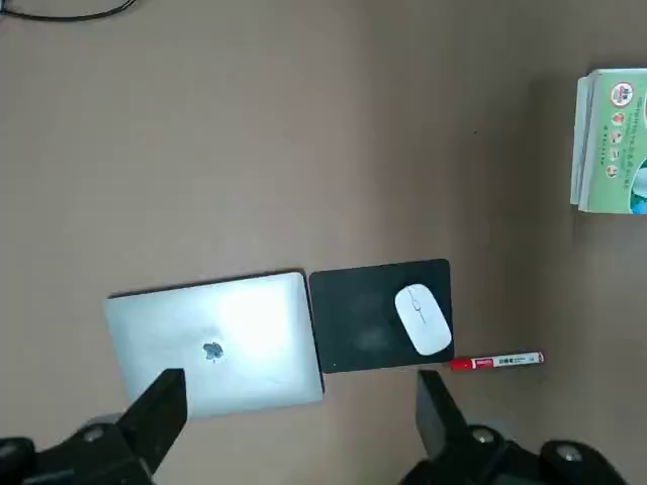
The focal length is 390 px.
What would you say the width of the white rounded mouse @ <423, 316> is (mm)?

59 mm

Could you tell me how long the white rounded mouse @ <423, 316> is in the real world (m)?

0.112 m

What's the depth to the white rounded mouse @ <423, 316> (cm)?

56.7 cm

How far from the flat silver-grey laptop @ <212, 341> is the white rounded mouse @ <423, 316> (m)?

0.314 m

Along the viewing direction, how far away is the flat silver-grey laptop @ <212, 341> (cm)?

59.0 cm

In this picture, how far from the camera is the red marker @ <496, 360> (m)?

0.595 m

